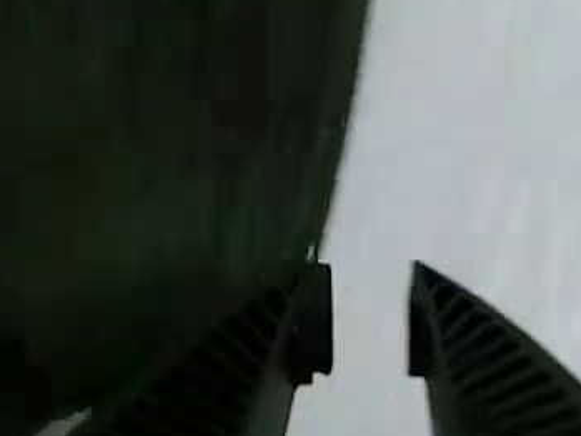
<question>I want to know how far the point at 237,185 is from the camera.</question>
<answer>about 16.5 centimetres</answer>
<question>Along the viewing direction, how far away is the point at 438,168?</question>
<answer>about 16.1 centimetres</answer>
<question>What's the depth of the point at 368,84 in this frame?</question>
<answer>about 15.7 centimetres</answer>
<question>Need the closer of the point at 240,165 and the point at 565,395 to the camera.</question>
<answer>the point at 565,395</answer>
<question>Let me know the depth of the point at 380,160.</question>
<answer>about 16.2 centimetres</answer>
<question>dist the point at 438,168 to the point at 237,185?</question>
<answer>about 4.4 centimetres</answer>
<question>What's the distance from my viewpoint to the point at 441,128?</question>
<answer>about 15.8 centimetres</answer>
